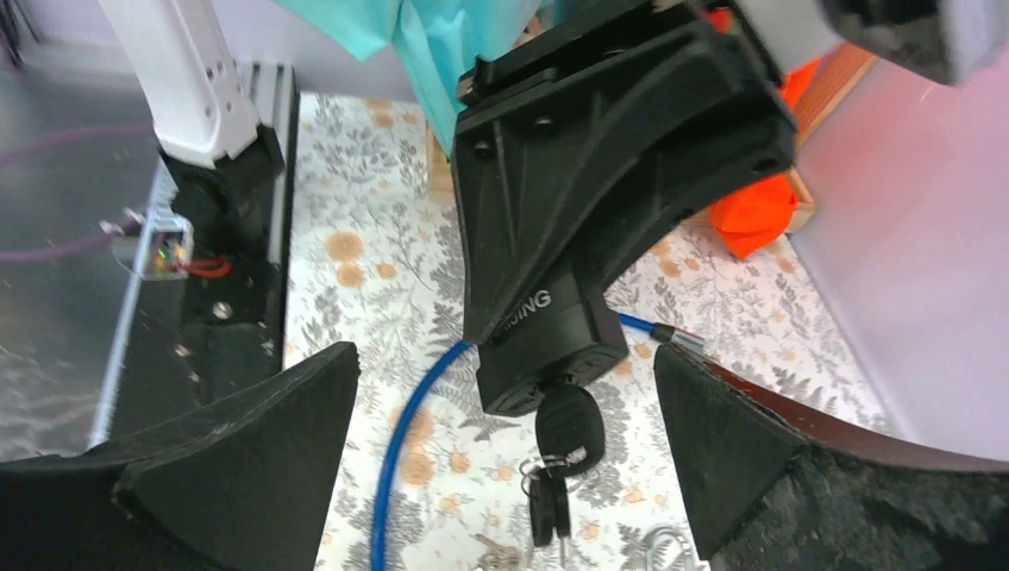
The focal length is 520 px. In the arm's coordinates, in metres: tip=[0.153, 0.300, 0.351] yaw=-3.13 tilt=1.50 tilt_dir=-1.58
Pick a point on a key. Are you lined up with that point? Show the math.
Key: at (569, 416)
Going straight down, the gripper lands at: (481, 401)
Gap right in the image ≈ 0.025 m
Gap up in the image ≈ -0.010 m
Image right, in the arm's axes = (cos(yaw), sin(yaw)) = (cos(-3.13), sin(-3.13)) = (-1.000, -0.012)
Image up, in the arm's axes = (-sin(yaw), cos(yaw)) = (0.012, -1.000)
Move = gap right × image right + gap up × image up = 0.025 × (-1.000, -0.012) + (-0.010) × (0.012, -1.000) = (-0.025, 0.010) m
New position = tip + move = (0.153, 0.300) + (-0.025, 0.010) = (0.128, 0.310) m
Length of the move = √((-0.025)² + 0.010²) = 0.027 m
Lined up (within 0.02 m)? 0.027 ≥ 0.02, so no
